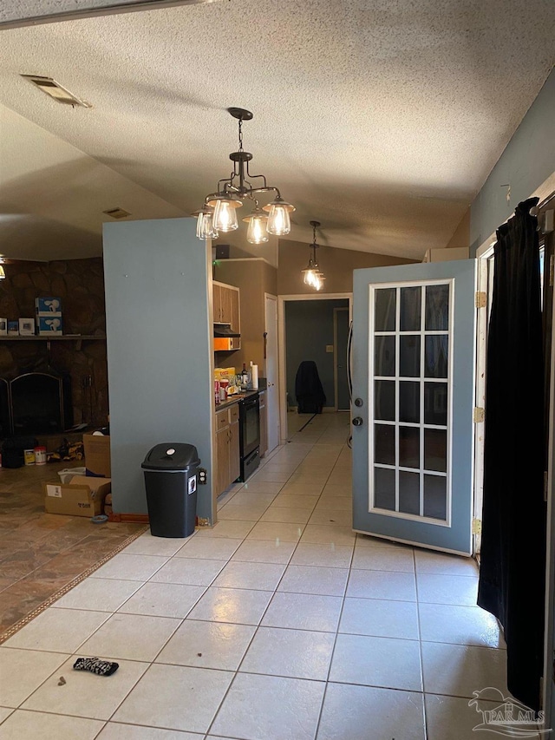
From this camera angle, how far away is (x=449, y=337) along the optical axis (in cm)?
346

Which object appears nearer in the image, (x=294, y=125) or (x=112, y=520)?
(x=294, y=125)

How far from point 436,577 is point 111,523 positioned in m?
2.61

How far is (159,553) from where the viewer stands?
144 inches

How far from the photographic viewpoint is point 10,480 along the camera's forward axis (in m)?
5.68

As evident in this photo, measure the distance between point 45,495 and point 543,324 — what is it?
4.28 m

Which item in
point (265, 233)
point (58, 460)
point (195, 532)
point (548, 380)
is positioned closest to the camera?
point (548, 380)

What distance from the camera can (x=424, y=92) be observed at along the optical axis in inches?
84.5

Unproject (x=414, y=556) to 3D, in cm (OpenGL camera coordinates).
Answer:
(96, -130, -357)

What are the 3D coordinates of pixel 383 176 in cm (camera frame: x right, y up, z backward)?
(71, 129, -341)

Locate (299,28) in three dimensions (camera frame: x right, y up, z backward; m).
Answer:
(0.08, 1.21, -1.81)

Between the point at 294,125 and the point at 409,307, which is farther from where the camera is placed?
the point at 409,307

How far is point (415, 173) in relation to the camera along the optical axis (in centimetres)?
323

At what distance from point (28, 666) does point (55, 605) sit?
1.86 feet

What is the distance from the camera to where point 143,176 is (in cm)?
446

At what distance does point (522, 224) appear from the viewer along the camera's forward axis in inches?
79.7

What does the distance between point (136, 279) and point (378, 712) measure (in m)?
3.40

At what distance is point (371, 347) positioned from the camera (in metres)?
3.80

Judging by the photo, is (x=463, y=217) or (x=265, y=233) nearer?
(x=265, y=233)

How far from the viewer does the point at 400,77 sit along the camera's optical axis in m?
2.05

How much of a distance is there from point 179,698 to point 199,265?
2949mm

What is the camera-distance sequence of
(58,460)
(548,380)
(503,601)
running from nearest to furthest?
(548,380), (503,601), (58,460)

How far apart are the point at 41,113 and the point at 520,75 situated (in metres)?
2.80
